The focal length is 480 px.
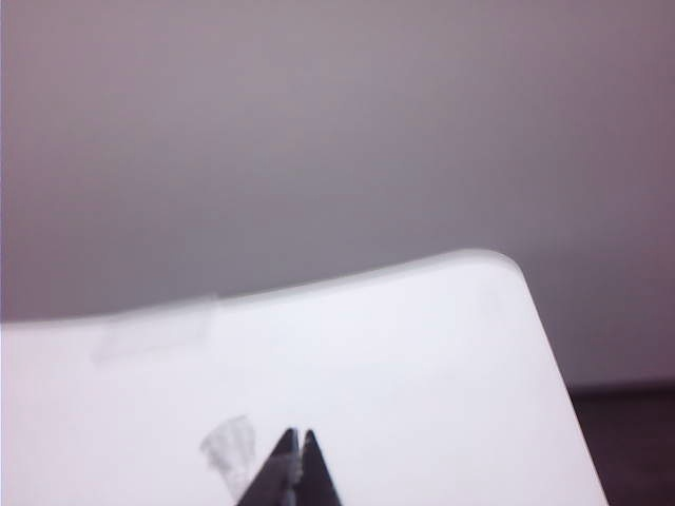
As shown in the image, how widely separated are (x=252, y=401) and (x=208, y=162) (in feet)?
1.42

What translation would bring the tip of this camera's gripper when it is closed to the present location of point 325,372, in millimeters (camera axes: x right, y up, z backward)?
(-7, -67, -317)

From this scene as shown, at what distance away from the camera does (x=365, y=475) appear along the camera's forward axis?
12.83 inches

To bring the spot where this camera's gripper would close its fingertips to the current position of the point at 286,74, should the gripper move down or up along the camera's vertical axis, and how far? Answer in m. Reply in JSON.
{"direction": "up", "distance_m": 0.274}

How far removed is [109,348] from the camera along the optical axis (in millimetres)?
515

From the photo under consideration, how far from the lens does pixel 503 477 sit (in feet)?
1.00

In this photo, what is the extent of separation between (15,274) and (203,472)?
734 millimetres

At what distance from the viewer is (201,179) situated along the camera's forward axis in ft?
2.43

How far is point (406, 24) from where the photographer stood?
1.973ft

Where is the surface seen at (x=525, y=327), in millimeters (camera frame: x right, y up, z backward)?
(155, -65, -411)

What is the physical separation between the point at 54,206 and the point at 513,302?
72.6 centimetres

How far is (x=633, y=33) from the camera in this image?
585 mm

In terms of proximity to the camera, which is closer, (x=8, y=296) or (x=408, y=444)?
(x=408, y=444)

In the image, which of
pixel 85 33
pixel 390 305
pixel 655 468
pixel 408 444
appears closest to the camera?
pixel 408 444

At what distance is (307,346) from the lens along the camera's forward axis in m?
0.45

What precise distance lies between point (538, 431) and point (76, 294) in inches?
33.87

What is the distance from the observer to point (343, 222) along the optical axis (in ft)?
2.55

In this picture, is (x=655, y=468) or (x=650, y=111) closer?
(x=650, y=111)

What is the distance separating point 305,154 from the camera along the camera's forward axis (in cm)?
70.9

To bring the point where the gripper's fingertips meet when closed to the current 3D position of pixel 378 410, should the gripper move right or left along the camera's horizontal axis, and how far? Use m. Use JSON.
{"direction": "right", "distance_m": 0.035}

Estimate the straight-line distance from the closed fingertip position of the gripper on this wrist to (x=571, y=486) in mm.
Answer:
266

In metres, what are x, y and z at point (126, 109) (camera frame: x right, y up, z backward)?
(-0.306, 0.201, -0.679)

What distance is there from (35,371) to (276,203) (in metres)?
0.39

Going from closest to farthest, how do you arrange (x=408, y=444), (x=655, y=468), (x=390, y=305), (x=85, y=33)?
(x=408, y=444), (x=390, y=305), (x=85, y=33), (x=655, y=468)

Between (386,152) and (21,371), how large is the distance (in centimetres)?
52.4

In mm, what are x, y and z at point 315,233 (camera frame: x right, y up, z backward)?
(-46, 30, -793)

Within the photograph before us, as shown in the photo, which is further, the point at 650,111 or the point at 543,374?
the point at 650,111
